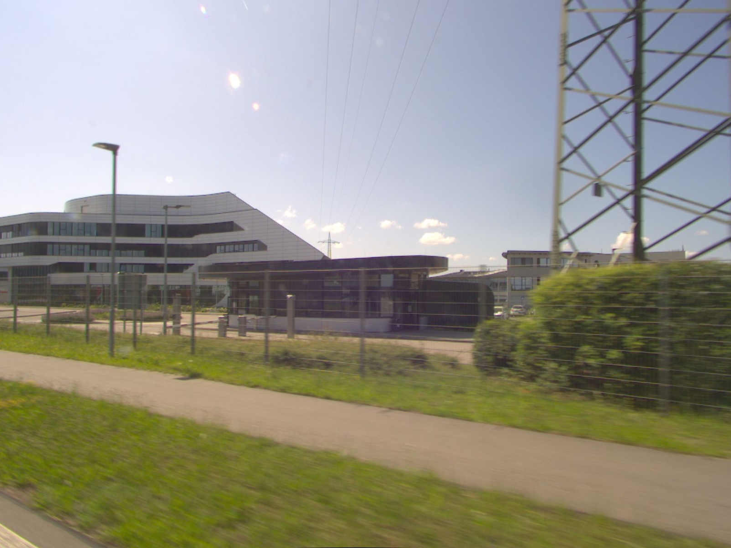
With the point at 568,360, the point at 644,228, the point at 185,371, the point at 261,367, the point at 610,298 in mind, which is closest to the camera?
the point at 610,298

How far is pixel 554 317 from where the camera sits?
315 inches

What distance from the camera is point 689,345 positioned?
6603 mm

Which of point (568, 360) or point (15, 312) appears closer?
point (568, 360)

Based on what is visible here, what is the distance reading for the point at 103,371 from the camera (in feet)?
29.3

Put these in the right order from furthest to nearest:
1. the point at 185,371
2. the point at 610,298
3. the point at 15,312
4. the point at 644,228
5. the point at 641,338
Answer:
the point at 15,312
the point at 644,228
the point at 185,371
the point at 610,298
the point at 641,338

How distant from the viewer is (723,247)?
8.13m

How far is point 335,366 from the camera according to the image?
9879 millimetres

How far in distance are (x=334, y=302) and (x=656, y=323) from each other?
5489 millimetres

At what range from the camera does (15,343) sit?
12862 millimetres

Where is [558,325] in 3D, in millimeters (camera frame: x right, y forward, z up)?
(3373, 7983, -878)

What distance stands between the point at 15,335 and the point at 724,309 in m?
19.3

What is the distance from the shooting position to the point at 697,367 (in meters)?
6.47

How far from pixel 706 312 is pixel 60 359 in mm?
12830

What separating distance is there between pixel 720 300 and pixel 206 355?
33.4 ft

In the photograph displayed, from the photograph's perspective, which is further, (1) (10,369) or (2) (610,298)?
(1) (10,369)

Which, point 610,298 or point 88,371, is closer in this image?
point 610,298

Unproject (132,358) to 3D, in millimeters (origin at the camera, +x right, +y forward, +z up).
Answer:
(-5506, 10357, -1913)

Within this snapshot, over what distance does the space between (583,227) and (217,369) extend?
28.1 ft

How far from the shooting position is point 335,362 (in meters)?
9.46

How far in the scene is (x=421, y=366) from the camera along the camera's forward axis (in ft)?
36.6

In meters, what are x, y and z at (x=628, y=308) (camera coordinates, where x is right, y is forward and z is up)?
(4.13, 7.17, -0.53)

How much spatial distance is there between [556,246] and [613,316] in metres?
4.17
